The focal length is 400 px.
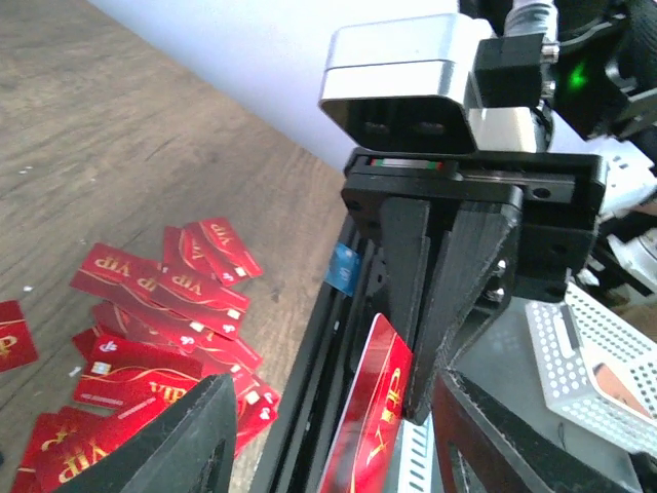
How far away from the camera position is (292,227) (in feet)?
1.726

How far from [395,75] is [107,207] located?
0.374 metres

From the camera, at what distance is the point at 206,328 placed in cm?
36.8

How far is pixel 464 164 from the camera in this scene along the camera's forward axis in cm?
15.9

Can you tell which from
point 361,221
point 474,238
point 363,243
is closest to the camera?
point 474,238

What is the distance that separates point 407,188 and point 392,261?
0.098 ft

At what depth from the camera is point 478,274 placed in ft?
0.452

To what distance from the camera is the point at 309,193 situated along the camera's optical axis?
594mm

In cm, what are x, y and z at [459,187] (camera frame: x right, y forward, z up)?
(4.8, 15.1, 2.4)

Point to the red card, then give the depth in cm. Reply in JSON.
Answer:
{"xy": [376, 412], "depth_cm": 11.7}

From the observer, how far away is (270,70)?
0.663 meters

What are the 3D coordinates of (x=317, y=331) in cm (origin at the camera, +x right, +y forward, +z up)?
(-1.7, 44.5, -9.0)

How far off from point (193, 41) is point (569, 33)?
0.647m

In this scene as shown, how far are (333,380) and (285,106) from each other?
482 millimetres

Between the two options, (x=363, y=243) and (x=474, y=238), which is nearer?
(x=474, y=238)

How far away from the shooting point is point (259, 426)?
33.9cm

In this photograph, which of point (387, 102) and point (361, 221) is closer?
point (387, 102)

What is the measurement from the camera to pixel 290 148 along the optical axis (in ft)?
2.114
